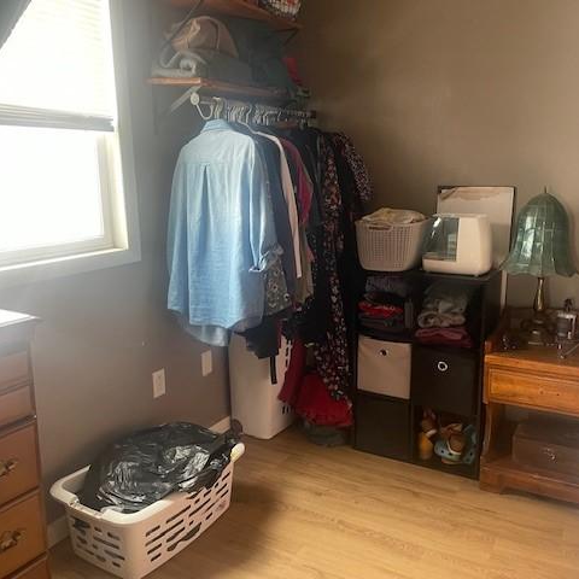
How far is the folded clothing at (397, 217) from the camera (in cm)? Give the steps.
Opposite edges: (361, 218), (425, 218)
True size ≈ 29.2 cm
Size in pixels = 425 − 361 = 64 px
Focal length ≈ 590 px
Depth = focal length × true size ÷ size in pixels = 590 × 29.2 ÷ 64 = 269.2 cm
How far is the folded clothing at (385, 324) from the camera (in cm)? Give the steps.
Opposite edges: (358, 324), (405, 325)
True size ≈ 21.5 cm
Size in pixels = √((405 − 358)² + (325 − 324)²) = 47 px
Depth = focal length × true size ÷ size in pixels = 590 × 21.5 ÷ 47 = 269.9 cm
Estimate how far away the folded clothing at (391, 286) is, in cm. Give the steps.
Opposite edges: (365, 284), (412, 287)
True size ≈ 22.3 cm
Size in pixels = √((412 − 365)² + (287 − 284)²) = 47 px
Depth = focal length × true size ÷ size in pixels = 590 × 22.3 ÷ 47 = 279.9 cm
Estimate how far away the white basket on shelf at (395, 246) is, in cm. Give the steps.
Opposite edges: (355, 233), (424, 233)
True size ≈ 30.7 cm
Size in pixels = 424 − 355 = 69 px
Depth = focal length × true size ÷ size in pixels = 590 × 30.7 ÷ 69 = 262.5 cm
